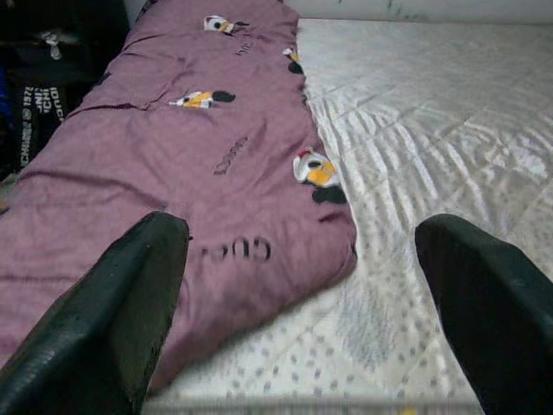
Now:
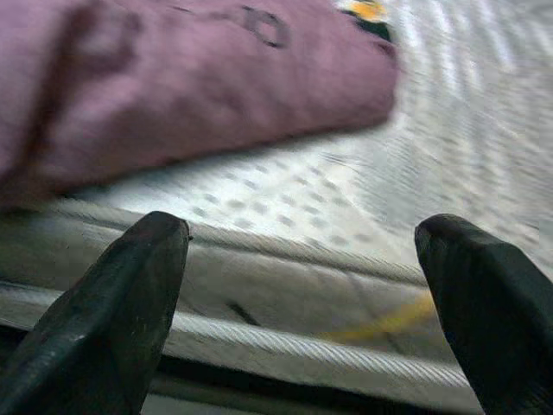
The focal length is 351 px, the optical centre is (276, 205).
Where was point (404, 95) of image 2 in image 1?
[361, 242]
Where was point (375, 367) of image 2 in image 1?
out of view
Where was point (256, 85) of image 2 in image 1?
[257, 290]
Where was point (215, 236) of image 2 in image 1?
[250, 402]
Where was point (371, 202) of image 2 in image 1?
[351, 346]
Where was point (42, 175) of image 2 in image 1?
hidden
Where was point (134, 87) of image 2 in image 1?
[186, 323]
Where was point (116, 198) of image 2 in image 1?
[180, 387]
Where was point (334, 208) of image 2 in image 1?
[327, 357]
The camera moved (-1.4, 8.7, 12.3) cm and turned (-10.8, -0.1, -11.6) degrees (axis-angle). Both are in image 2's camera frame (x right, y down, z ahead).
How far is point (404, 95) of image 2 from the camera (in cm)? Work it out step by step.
In image 1: (361, 242)
Lens distortion: small
Corrected for the turn = (361, 242) rotated by (10.8, 0.1, 11.6) degrees = (359, 192)
Shift in y = 192 − 95 = 97 px
Pixels from centre = 192 − 205 = -13 px
Depth = (focal length × move down − pixels from centre × move ahead) / shift = (351 × 8.7 − (-13) × 12.3) / 97 = (3053.7 − (-159.9)) / 97 = 3213.6 / 97 = 33.1 cm
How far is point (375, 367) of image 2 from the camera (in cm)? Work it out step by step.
In image 1: out of view, so can't triangulate
Estimated depth ≈ 23.8 cm
